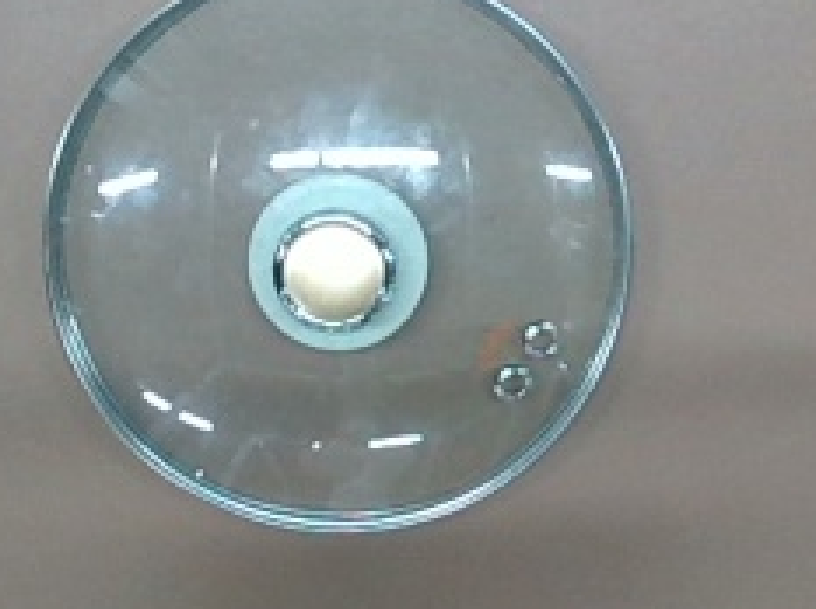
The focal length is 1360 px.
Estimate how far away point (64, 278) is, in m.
0.56
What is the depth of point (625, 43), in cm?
55.4
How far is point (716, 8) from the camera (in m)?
0.55
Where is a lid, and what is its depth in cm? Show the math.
Location: (341, 246)
Endpoints: (47, 243), (628, 243)
Span in the image = 628 − 47 = 581 px
True span ≈ 23.9 cm
Depth = focal length × true span ÷ span in the image = 1360 × 23.9 ÷ 581 = 55.9 cm
